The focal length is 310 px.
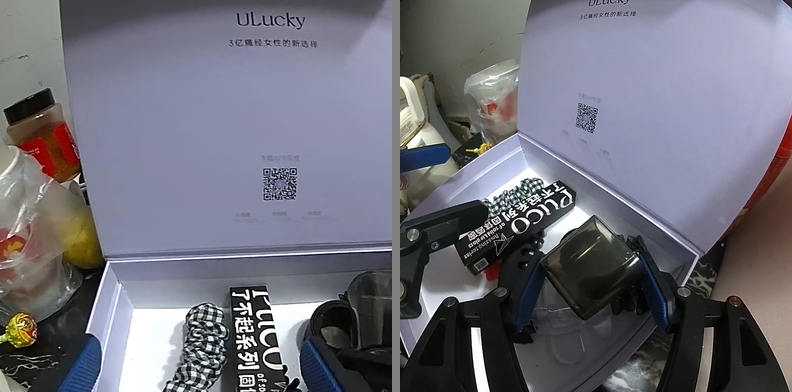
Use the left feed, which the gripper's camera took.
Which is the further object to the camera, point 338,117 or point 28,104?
point 28,104

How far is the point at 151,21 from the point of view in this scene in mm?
142

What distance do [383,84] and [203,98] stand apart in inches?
3.92

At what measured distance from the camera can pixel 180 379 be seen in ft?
0.477

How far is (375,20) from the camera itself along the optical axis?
12.8 centimetres

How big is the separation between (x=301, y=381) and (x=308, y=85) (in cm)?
17.6

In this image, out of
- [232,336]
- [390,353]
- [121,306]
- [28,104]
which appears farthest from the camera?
[28,104]

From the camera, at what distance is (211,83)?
15.1 centimetres

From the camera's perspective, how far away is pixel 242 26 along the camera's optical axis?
13.9 centimetres

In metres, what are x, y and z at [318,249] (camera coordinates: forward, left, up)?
(0.180, -0.077, -0.031)

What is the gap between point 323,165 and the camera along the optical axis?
16.0cm

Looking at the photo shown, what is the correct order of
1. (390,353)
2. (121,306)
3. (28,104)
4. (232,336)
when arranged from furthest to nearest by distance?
(28,104)
(121,306)
(232,336)
(390,353)

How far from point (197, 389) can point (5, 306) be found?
17.1 cm

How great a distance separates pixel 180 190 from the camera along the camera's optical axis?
173mm

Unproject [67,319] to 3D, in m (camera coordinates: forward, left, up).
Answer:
(0.227, 0.109, -0.099)

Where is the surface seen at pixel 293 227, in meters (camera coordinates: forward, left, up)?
(0.176, -0.058, -0.018)

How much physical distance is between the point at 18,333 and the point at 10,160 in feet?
0.431

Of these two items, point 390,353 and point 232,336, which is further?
point 232,336

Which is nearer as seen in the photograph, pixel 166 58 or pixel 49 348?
pixel 166 58

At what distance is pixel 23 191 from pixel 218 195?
12.8 cm

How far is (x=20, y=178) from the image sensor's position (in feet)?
0.607

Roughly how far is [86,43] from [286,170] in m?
0.130

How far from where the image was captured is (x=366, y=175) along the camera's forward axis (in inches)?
6.27
